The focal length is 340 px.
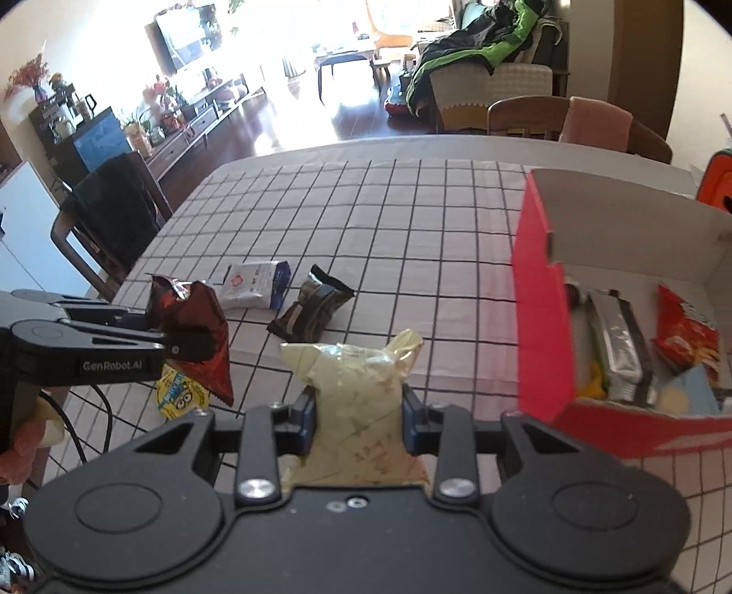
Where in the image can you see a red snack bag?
(684, 334)

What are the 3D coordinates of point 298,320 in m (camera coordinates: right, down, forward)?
(-0.053, 0.007, 0.296)

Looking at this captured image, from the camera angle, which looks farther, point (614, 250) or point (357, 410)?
point (614, 250)

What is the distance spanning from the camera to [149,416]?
28.6cm

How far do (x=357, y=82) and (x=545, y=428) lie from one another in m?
3.948

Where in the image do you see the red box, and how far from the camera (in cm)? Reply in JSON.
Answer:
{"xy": [540, 329], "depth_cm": 19.8}

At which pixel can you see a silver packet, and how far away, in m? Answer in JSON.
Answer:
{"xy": [616, 343], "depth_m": 0.208}

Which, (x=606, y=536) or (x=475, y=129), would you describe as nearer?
(x=606, y=536)

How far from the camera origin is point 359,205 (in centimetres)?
42.1

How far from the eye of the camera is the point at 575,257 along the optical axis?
293 millimetres

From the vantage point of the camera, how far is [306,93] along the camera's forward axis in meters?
3.254

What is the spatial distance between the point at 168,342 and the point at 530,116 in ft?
2.484

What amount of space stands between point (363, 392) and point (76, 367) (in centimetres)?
12.8

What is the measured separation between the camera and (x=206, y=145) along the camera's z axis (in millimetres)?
2781

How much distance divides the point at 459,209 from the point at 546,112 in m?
0.449

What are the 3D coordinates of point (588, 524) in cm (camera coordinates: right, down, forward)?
(3.9, 3.6, 4.0)

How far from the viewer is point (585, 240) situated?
0.275 meters

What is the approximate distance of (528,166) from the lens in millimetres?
427

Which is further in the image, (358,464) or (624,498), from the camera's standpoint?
(358,464)

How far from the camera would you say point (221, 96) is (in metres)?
2.809
